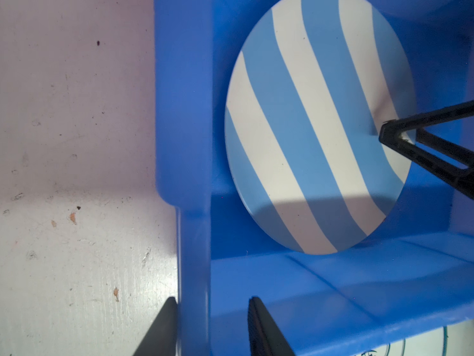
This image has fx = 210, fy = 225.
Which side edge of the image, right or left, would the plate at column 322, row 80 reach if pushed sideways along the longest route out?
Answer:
Left
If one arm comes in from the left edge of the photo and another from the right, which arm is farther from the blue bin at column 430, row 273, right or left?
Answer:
Left
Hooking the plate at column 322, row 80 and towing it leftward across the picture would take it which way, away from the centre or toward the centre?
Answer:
Toward the centre
